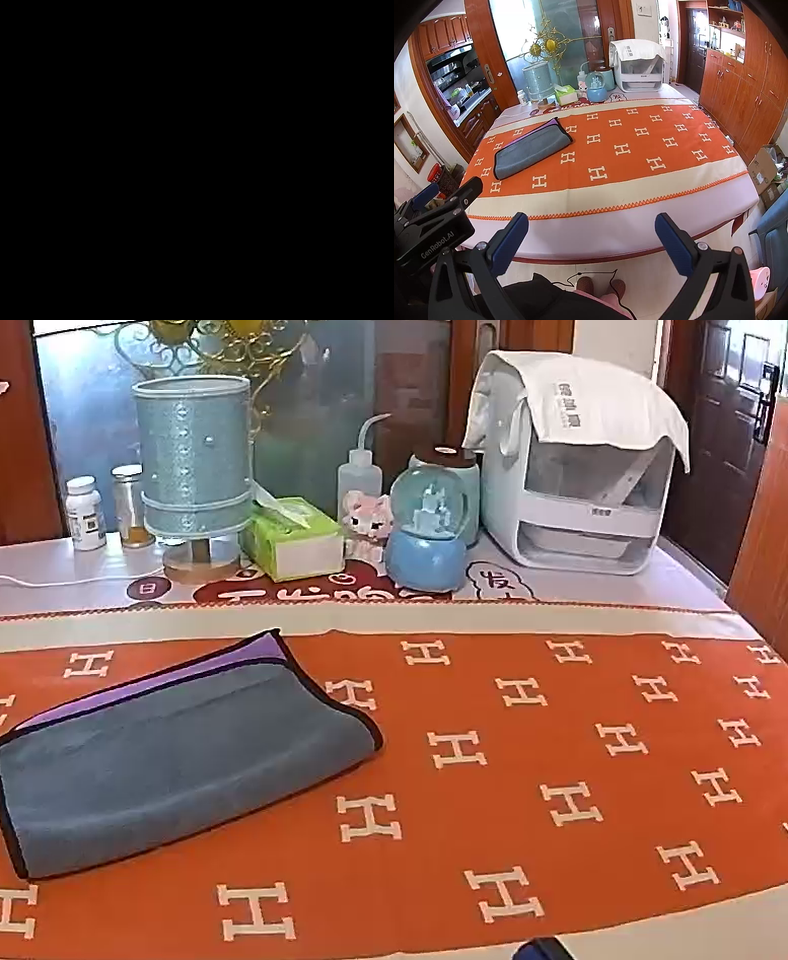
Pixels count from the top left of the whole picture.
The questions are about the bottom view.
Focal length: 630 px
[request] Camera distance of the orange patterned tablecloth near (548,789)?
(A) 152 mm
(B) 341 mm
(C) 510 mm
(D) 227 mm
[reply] (C) 510 mm
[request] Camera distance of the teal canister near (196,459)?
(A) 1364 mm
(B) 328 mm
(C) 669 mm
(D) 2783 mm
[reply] (C) 669 mm
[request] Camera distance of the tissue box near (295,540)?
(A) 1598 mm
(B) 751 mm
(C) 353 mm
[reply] (B) 751 mm
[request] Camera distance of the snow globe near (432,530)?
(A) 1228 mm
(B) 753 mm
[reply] (B) 753 mm
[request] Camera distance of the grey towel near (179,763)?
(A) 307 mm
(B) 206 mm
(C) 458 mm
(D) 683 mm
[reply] (C) 458 mm
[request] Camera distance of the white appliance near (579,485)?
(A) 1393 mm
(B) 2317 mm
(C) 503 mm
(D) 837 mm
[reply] (D) 837 mm
